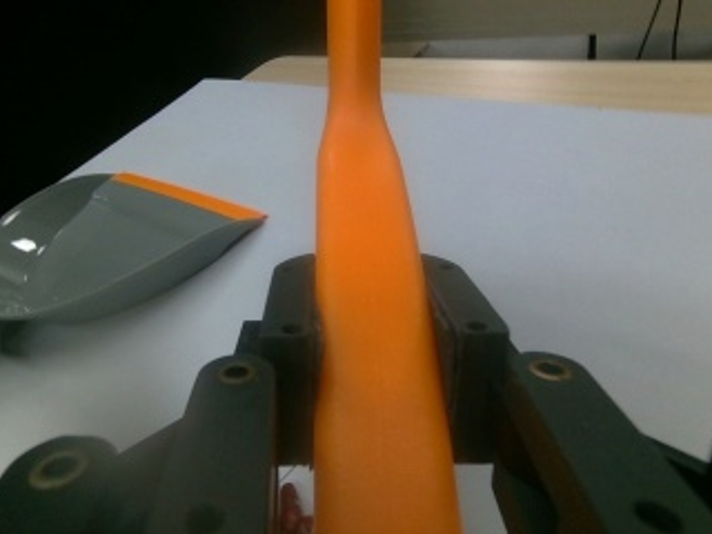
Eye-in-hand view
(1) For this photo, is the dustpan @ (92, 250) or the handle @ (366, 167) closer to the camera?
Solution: the handle
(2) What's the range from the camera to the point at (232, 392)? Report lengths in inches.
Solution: 2.6 in
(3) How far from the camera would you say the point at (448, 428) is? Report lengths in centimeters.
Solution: 8.0 cm
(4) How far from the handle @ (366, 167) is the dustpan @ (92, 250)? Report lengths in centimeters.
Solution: 28.7 cm
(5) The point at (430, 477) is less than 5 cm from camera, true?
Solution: no
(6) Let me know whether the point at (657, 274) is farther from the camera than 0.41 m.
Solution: no
